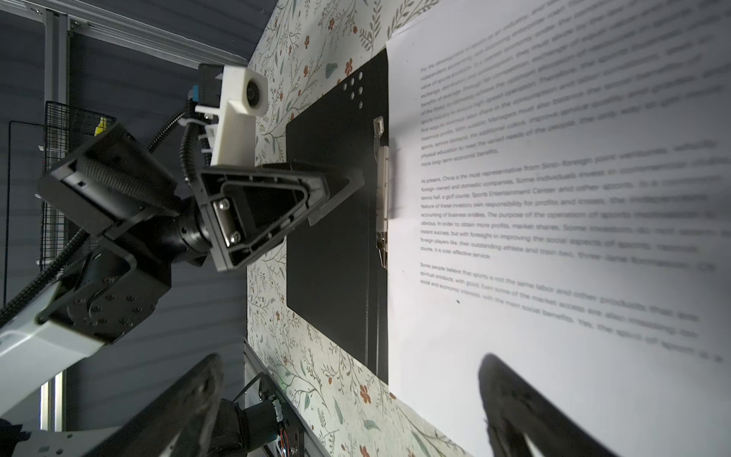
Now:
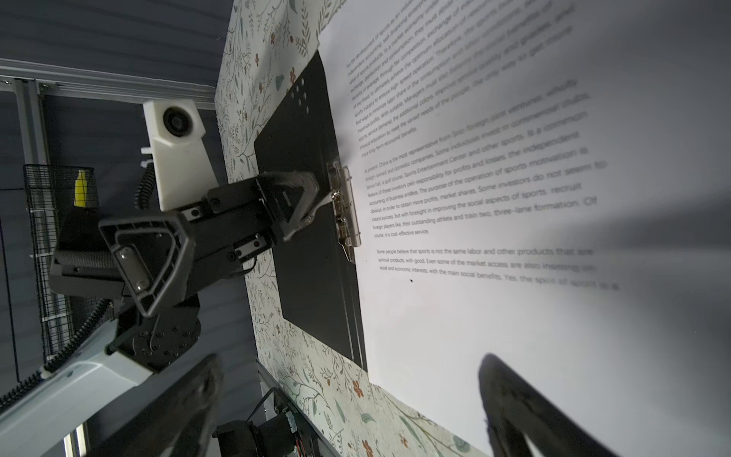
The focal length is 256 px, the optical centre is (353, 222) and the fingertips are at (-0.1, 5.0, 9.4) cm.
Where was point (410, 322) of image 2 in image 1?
[448, 342]
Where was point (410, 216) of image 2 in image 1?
[471, 237]
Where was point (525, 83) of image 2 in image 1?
[648, 132]
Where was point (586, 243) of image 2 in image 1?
[690, 308]
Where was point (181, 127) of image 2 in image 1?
[252, 98]
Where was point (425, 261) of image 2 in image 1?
[480, 286]
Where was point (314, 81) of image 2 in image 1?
[374, 78]
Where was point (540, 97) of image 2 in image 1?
[664, 150]
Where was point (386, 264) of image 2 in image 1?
[429, 279]
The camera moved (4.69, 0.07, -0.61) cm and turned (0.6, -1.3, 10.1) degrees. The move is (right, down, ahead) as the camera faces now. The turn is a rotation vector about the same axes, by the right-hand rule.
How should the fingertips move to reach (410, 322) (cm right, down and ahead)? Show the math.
In image 1: (448, 342)
Lens distortion: small
With the camera's turn undone = (448, 342) rotated by (-0.6, 1.3, -10.1) degrees = (475, 327)
Shift in x = 475 − 410 = 65 px
Pixels from centre = 475 − 353 = 122 px
Depth = (focal length × move right − pixels from centre × move ahead) ÷ shift = (256 × 4.69 − 122 × (-0.61)) ÷ 65 = (1200.64 − (-74.42)) ÷ 65 = 1275.06 ÷ 65 = 19.6 cm
Right of the camera ≈ 4.4 cm
Down from the camera ≈ 7.1 cm
Offset = (right, down, depth) − fingertips = (4.4, 7.1, 19.6) − (-0.1, 5.0, 9.4) = (4.5, 2.1, 10.2) cm
Between the fingers? no
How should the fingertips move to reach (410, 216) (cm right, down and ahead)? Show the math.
In image 1: (471, 237)
Lens distortion: small
With the camera's turn undone = (471, 237) rotated by (-0.6, 1.3, -10.1) degrees = (479, 218)
Shift in x = 479 − 410 = 69 px
Pixels from centre = 479 − 353 = 126 px
Depth = (focal length × move right − pixels from centre × move ahead) ÷ shift = (256 × 4.69 − 126 × (-0.61)) ÷ 69 = (1200.64 − (-76.86)) ÷ 69 = 1277.5 ÷ 69 = 18.5 cm
Right of the camera = (x − centre x) × depth ÷ focal length = (410 − 353) × 18.5 ÷ 256 = 4.1 cm
Down from the camera = (y − centre y) × depth ÷ focal length = (216 − 222) × 18.5 ÷ 256 = -0.4 cm
Offset = (right, down, depth) − fingertips = (4.1, -0.4, 18.5) − (-0.1, 5.0, 9.4) = (4.2, -5.4, 9.1) cm
Between the fingers? no
